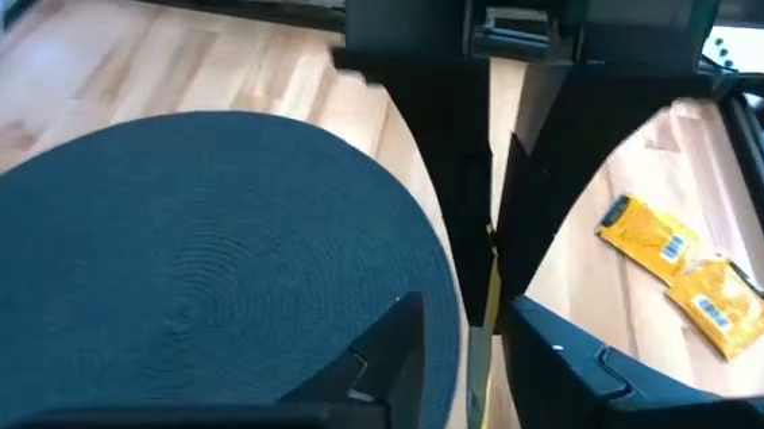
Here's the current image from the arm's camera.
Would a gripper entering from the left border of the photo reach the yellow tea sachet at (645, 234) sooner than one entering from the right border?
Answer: No
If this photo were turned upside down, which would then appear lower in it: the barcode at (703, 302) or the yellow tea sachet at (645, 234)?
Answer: The yellow tea sachet
